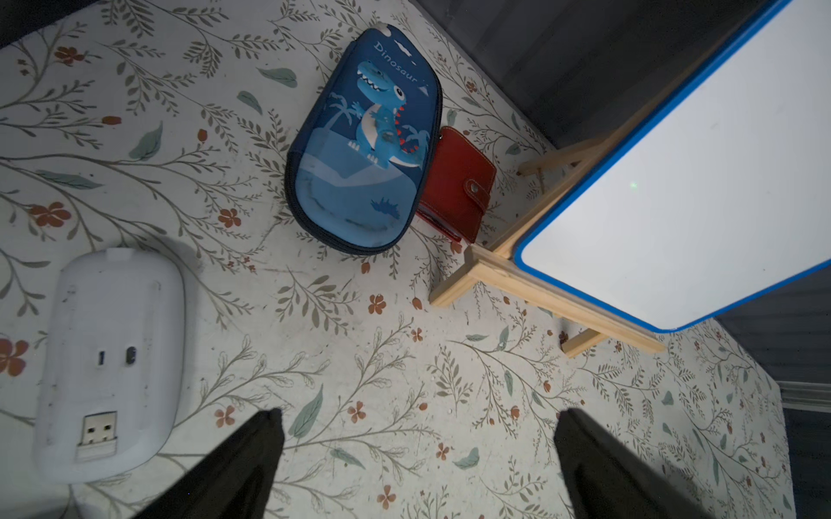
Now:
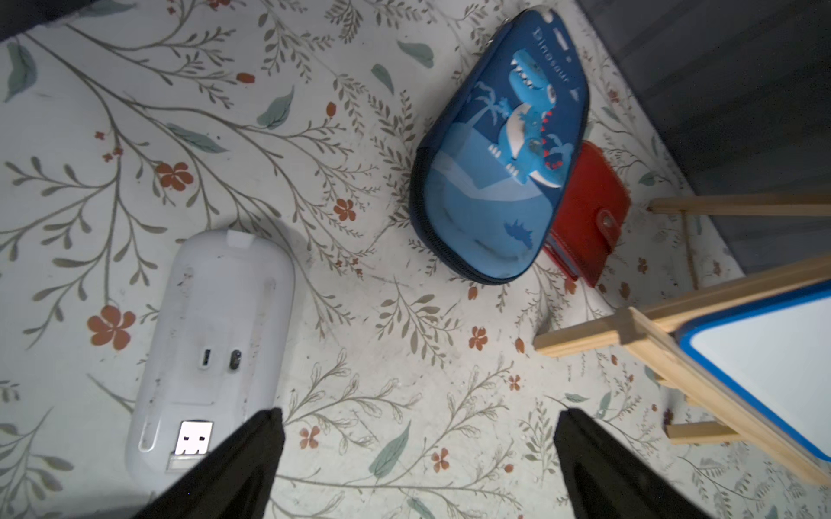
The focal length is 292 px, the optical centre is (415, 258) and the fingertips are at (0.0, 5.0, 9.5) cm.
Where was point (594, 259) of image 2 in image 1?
[470, 221]
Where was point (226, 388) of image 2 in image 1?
[125, 380]
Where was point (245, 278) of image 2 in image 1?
[128, 284]
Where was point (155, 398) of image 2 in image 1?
[53, 401]
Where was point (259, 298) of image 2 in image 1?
[146, 299]
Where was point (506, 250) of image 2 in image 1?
[375, 223]
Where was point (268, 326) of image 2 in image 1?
[159, 321]
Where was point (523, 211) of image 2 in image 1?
[387, 190]
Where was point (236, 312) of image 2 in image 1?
[125, 314]
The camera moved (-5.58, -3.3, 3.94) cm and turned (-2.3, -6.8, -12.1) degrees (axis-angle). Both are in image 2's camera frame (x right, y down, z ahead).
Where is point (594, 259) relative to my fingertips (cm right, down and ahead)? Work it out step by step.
Match in image 1: (470, 221)
Lens distortion: small
With the camera's turn undone = (470, 221) rotated by (2.3, 6.8, 12.1) degrees = (515, 224)
Shift in x = 515 − 594 = -79 px
Pixels from centre = 515 − 415 = 100 px
Depth = (focal length × move right − pixels from centre × move ahead) / shift = (292 × (-5.58) − 100 × 3.94) / (-79) = (-1629.36 − 394) / (-79) = -2023.36 / (-79) = 25.6 cm
Right of the camera = (x − centre x) × depth / focal length = (594 − 415) × 25.6 / 292 = 15.7 cm
Down from the camera = (y − centre y) × depth / focal length = (259 − 258) × 25.6 / 292 = 0.1 cm
Offset = (right, down, depth) − fingertips = (15.7, 0.1, 25.6) − (0.0, 5.0, 9.5) = (15.7, -4.9, 16.1) cm
Between the fingers? no
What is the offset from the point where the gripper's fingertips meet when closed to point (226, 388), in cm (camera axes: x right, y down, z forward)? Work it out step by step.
Match in image 1: (125, 380)
Lens distortion: small
With the camera's turn undone = (125, 380) rotated by (2.3, 6.8, 12.1) degrees = (174, 302)
Shift in y = 302 − 388 = -86 px
Pixels from centre = 302 − 258 = 44 px
Depth = (focal length × move down − pixels from centre × move ahead) / shift = (292 × (-3.3) − 44 × 3.94) / (-86) = (-963.6 − 173.36) / (-86) = -1136.96 / (-86) = 13.2 cm
Right of the camera ≈ -8.5 cm
Down from the camera ≈ 5.5 cm
Offset = (right, down, depth) − fingertips = (-8.5, 5.5, 13.2) − (0.0, 5.0, 9.5) = (-8.5, 0.5, 3.7) cm
Between the fingers? no
